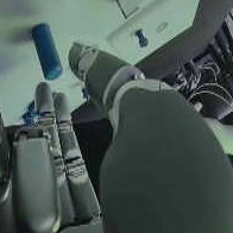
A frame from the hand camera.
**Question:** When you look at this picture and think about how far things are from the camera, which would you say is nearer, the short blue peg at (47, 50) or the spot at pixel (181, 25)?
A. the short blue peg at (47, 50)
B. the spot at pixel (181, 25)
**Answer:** A. the short blue peg at (47, 50)

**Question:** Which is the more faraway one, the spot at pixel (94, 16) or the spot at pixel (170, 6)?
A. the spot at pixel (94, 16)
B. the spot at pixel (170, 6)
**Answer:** B. the spot at pixel (170, 6)

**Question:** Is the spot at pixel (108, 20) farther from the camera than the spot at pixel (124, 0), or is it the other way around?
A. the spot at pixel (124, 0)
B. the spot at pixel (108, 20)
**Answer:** B. the spot at pixel (108, 20)

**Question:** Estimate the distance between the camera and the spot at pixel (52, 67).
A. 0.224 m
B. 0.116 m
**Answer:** B. 0.116 m

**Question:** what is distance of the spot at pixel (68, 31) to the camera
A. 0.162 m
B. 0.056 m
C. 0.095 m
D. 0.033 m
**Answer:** A. 0.162 m

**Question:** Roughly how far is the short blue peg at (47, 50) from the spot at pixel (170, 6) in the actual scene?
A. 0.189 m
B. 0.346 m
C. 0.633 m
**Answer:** A. 0.189 m

